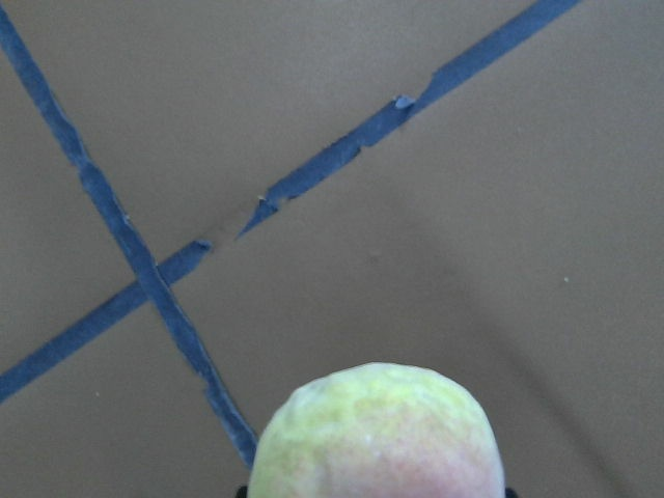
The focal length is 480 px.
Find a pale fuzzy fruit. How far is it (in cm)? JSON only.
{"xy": [375, 430], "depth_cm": 13.0}
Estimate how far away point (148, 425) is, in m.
0.192
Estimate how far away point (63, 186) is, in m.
0.207
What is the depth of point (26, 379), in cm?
20.1
